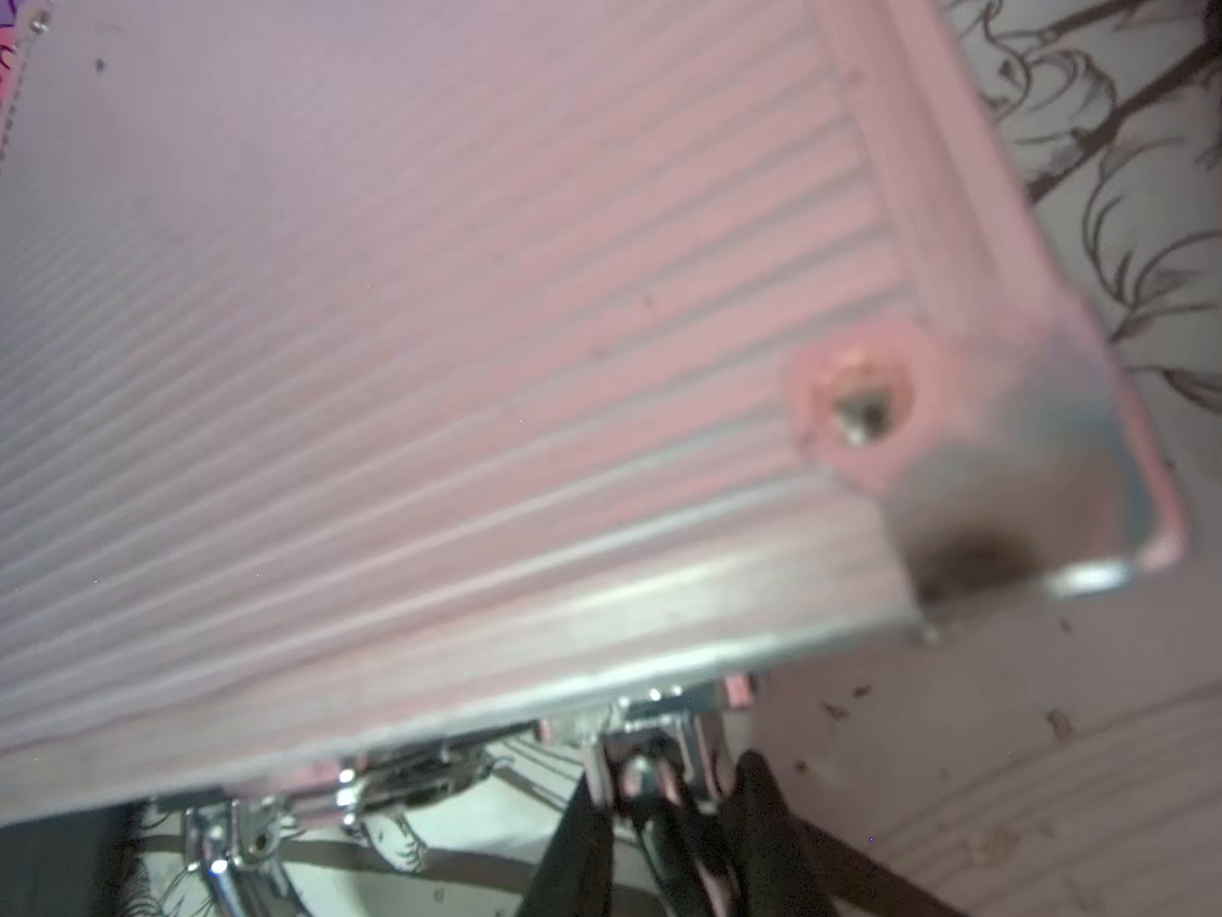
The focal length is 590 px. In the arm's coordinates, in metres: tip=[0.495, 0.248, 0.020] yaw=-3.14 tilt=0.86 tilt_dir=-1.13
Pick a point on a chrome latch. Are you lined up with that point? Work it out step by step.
Chrome latch: at (647, 761)
Going straight down, the gripper lands at: (676, 793)
Error right in the image ≈ 0.001 m
Error up in the image ≈ 0.006 m
Image right, in the arm's axes = (cos(yaw), sin(yaw)) = (cos(-3.14), sin(-3.14)) = (-1.000, -0.002)
Image up, in the arm's axes = (-sin(yaw), cos(yaw)) = (0.002, -1.000)
Move = error right × image right + error up × image up = 0.001 × (-1.000, -0.002) + 0.006 × (0.002, -1.000) = (-0.001, -0.006) m
Target = tip + move = (0.495, 0.248) + (-0.001, -0.006) = (0.494, 0.242) m
Distance to move = √((-0.001)² + (-0.006)²) = 0.006 m
Lined up (within 0.02 m)? 0.006 < 0.02, so yes
